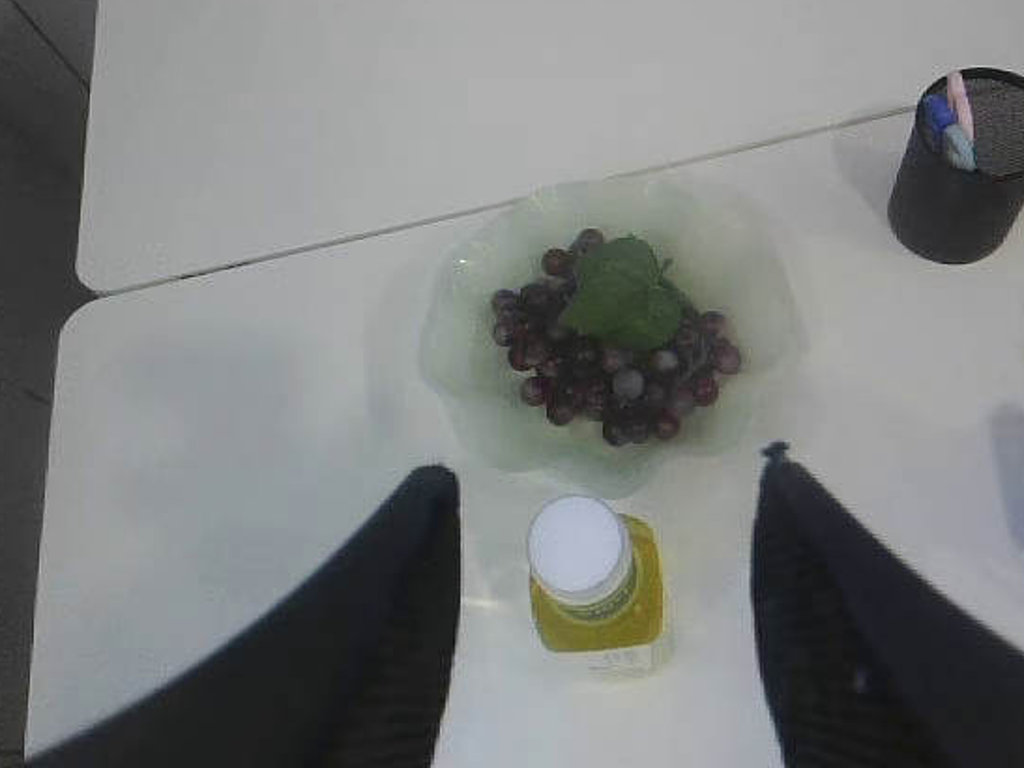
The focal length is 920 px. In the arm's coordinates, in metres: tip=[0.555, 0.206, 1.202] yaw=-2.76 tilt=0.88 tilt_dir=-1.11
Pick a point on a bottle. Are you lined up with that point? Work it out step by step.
Bottle: at (598, 604)
Where the gripper would land if lowered vertically: (671, 738)
Gap right in the picture: about -0.024 m
Gap up in the picture: about 0.037 m
Picture right, in the arm's axes = (cos(yaw), sin(yaw)) = (cos(-2.76), sin(-2.76)) = (-0.928, -0.372)
Picture up, in the arm's axes = (-sin(yaw), cos(yaw)) = (0.372, -0.928)
Move = gap right * picture right + gap up * picture up = -0.024 * (-0.928, -0.372) + 0.037 * (0.372, -0.928) = (0.036, -0.025) m
Target = tip + move = (0.555, 0.206) + (0.036, -0.025) = (0.591, 0.181) m
Length of the move = sqrt(0.036^2 + (-0.025)^2) = 0.044 m
Lined up (within 0.02 m)? 0.044 >= 0.02, so no
